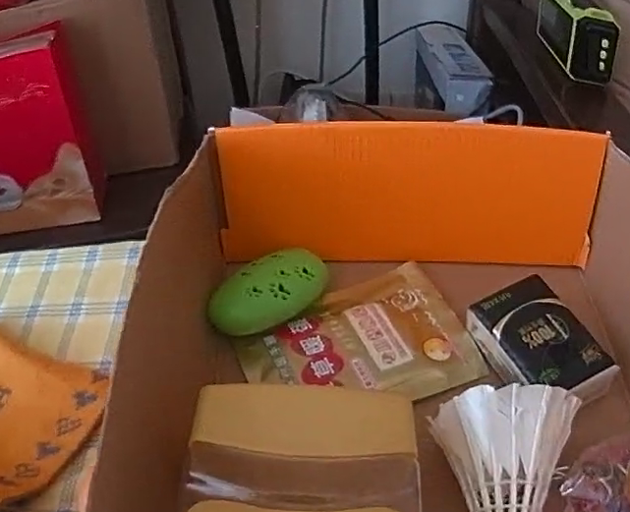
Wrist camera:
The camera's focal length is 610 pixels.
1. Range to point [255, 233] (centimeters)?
35.4
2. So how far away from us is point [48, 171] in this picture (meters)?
0.636
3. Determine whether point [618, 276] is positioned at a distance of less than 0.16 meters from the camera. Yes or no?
no
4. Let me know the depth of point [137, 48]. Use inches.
25.8
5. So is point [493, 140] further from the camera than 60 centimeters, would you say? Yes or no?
no
